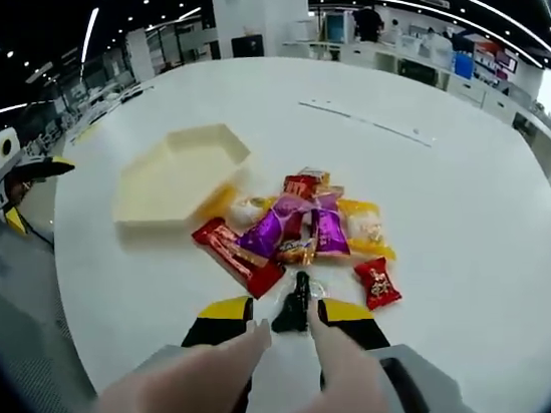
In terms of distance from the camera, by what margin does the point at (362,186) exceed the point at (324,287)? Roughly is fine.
7 cm
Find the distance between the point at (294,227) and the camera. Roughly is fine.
19 cm
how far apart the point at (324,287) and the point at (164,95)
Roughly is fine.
88 cm
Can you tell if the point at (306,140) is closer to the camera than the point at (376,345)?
no
